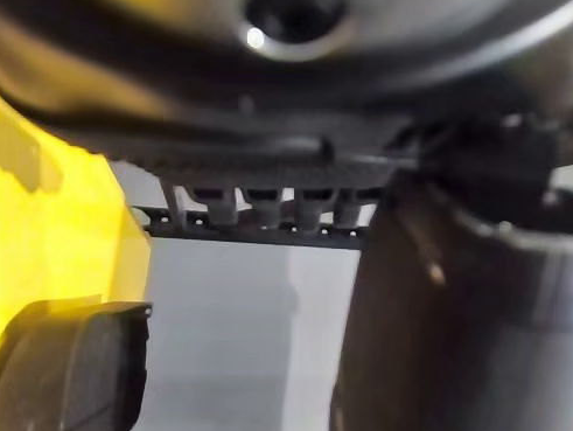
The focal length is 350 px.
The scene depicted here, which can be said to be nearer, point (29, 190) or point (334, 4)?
point (334, 4)

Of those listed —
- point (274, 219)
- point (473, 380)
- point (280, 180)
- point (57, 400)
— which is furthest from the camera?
point (57, 400)

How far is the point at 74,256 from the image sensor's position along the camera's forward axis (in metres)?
0.286

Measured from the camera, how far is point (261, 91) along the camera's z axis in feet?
0.173

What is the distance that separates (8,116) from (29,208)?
0.055 m

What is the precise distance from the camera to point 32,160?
217mm

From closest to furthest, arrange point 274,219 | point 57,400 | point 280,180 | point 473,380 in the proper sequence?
1. point 473,380
2. point 280,180
3. point 274,219
4. point 57,400

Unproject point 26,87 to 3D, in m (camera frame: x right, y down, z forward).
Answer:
(-0.039, -0.019, 0.056)

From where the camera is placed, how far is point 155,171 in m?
0.071

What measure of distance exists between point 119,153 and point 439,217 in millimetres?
55

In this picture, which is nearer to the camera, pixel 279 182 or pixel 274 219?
pixel 279 182

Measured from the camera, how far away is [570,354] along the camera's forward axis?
0.144 feet

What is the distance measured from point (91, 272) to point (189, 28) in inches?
13.15

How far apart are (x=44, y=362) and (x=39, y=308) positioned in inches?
2.04

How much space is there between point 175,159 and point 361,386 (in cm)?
5.4

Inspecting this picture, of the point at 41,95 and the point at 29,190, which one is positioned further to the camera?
the point at 29,190

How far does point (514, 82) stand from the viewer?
0.051m

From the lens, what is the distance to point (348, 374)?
65 mm

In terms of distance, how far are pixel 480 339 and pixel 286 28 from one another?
1.95 inches

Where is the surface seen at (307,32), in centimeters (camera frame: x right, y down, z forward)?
(0.3, -2.4, 5.1)

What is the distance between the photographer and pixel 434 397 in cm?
4.9

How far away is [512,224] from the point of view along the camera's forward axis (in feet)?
0.153

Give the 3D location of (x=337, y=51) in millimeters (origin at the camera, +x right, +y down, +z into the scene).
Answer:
(7, -22, 50)
